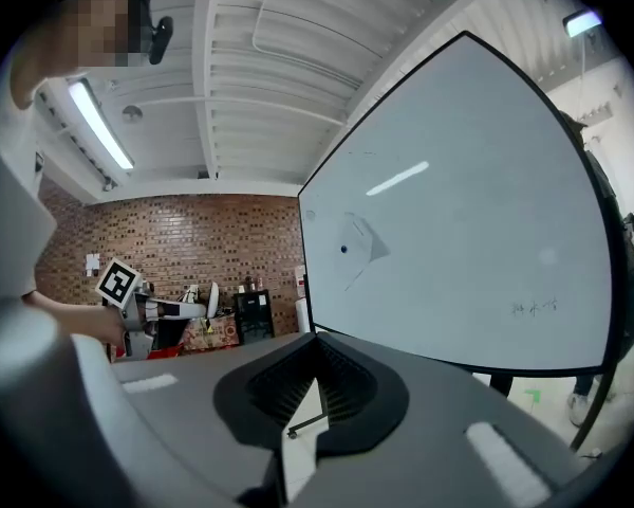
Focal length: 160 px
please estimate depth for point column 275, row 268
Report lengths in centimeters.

About 215.8 centimeters from the camera.

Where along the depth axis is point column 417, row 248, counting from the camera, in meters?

0.400 meters from the camera.

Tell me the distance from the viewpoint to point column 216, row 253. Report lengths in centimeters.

I'd say 187.6 centimeters.

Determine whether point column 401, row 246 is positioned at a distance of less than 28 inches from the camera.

Yes.

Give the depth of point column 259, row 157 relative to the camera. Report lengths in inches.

Around 77.4 inches.

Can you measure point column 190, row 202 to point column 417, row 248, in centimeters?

They're about 256.5 centimeters apart.

